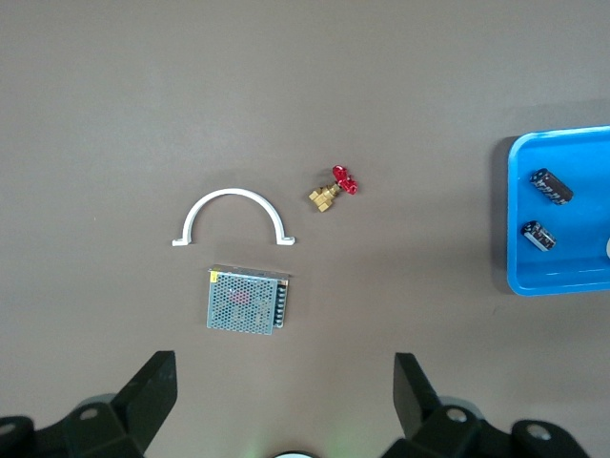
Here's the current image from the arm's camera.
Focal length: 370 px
Question: How far into the scene is the table @ (284, 400), counting from the camera? (Unit: inches) Answer in a sentence.
Answer: Its depth is about 26.6in.

Question: Straight-line distance, the table @ (284, 400) to the point at (202, 381)? (Unit: inches) Tell me briefly.
Answer: roughly 6.0in

Question: Give me the depth of the point at (202, 381). (Unit: inches) Tell me briefly.
Answer: Around 26.4in.

Question: What's the distance from my viewpoint to the point at (435, 49)? (Unit: inches) Tell me briefly.
Answer: Depth: 22.3in.

Question: What is the distance between the camera and the point at (247, 209)? (Unit: inches) Tell me briefly.
Answer: Roughly 24.2in.

Question: I'd like the distance from the camera to the point at (321, 293). (Unit: inches) Answer in a sentence.
Answer: That's 25.1in.

